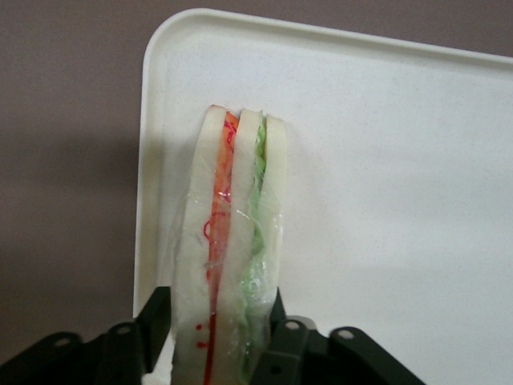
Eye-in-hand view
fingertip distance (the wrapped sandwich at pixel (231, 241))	4.3 cm.
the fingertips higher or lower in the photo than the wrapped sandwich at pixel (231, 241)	Lower.
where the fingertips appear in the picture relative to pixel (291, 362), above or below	Above.
